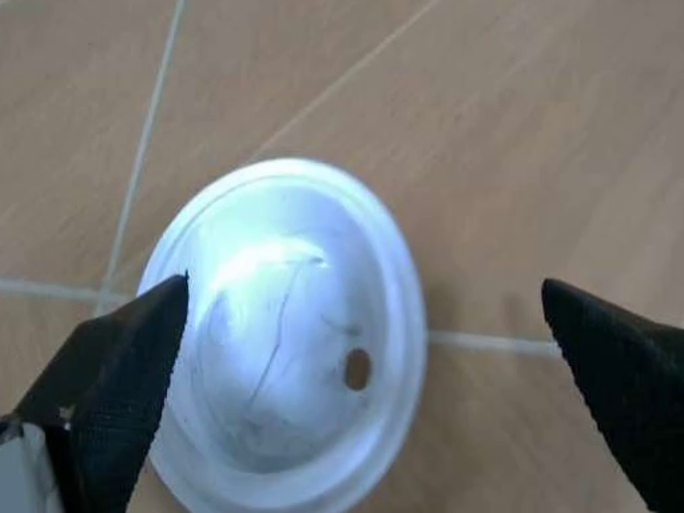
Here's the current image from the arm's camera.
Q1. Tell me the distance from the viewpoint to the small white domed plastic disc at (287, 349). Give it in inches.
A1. I'd say 6.4 inches.

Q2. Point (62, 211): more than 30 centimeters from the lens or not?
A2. No

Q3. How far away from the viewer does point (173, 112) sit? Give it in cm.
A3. It's about 21.3 centimeters away.

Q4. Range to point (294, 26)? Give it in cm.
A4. Estimated at 23.2 centimeters.

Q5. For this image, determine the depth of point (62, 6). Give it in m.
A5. Its depth is about 0.240 meters.

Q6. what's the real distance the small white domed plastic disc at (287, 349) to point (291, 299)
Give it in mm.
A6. I'd say 15 millimeters.

